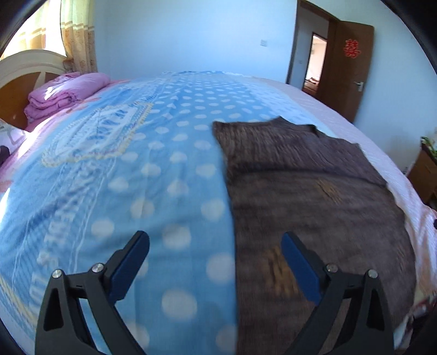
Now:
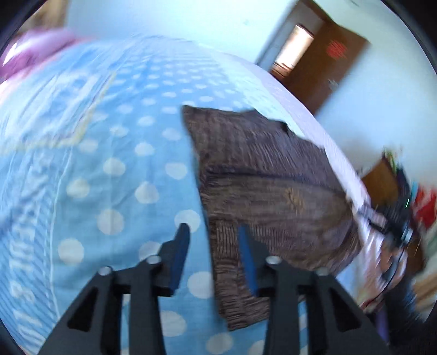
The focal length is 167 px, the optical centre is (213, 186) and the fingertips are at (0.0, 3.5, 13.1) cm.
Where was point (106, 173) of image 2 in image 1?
[143, 174]
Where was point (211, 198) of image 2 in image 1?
[238, 190]
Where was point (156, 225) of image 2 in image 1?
[183, 211]
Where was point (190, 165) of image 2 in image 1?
[219, 166]
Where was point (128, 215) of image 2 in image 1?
[159, 204]
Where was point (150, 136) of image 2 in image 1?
[183, 147]
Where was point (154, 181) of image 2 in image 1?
[185, 179]
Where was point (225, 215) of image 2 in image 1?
[251, 204]
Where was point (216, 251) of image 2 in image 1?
[239, 234]
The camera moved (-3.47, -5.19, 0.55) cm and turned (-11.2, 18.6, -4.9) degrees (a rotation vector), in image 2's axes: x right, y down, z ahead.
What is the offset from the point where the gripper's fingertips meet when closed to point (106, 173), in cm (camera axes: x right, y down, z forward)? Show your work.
Same point in image 1: (143, 174)
Lens distortion: noticeable, but triangulation still works here
With the camera's turn undone = (143, 174) rotated by (11.2, -18.6, 4.9) degrees = (64, 123)
Shift in y = 123 - 173 = -50 px
Pixels from centre = 123 - 186 = -63 px
Depth = (focal length * move down - pixels from centre * move ahead) / shift = (167 * (-5.19) - (-63) * 0.55) / (-50) = (-866.73 - (-34.65)) / (-50) = -832.08 / (-50) = 16.6 cm
Right of the camera ~ -12.4 cm
Down from the camera ~ -1.5 cm
Offset = (right, down, depth) - fingertips = (-12.4, -1.5, 16.6) - (0.0, 3.5, 13.1) = (-12.4, -5.0, 3.5) cm
Would closing now pinch that exact spot? no
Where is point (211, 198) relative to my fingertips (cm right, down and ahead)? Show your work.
Same point in image 1: (238, 190)
Lens distortion: small
With the camera's turn undone = (238, 190) rotated by (11.2, -18.6, 4.9) degrees = (184, 157)
Shift in y = 157 - 198 = -41 px
Pixels from centre = 157 - 186 = -29 px
Depth = (focal length * move down - pixels from centre * move ahead) / shift = (167 * (-5.19) - (-29) * 0.55) / (-41) = (-866.73 - (-15.95)) / (-41) = -850.78 / (-41) = 20.8 cm
Right of the camera = (x - centre x) * depth / focal length = (211 - 213) * 20.8 / 167 = -0.2 cm
Down from the camera = (y - centre y) * depth / focal length = (198 - 186) * 20.8 / 167 = 1.5 cm
Offset = (right, down, depth) - fingertips = (-0.2, 1.5, 20.8) - (0.0, 3.5, 13.1) = (-0.2, -2.0, 7.7) cm
Would closing now pinch that exact spot? no
